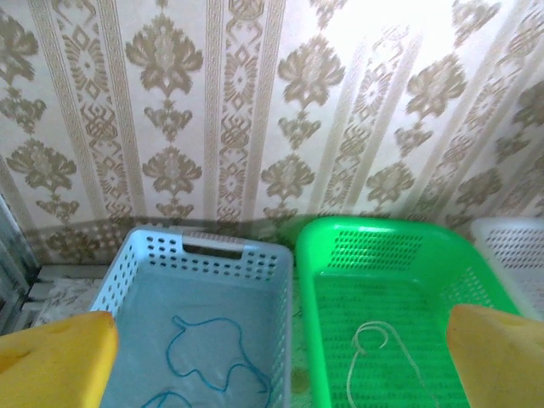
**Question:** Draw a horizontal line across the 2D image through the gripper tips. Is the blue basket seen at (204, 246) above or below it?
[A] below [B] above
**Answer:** [B] above

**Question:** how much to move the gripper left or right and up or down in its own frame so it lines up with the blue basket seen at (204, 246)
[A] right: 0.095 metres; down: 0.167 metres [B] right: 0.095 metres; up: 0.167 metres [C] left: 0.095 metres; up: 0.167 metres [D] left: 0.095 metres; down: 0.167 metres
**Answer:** [D] left: 0.095 metres; down: 0.167 metres

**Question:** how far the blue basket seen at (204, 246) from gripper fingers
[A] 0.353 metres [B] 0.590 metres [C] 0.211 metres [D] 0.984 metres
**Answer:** [A] 0.353 metres

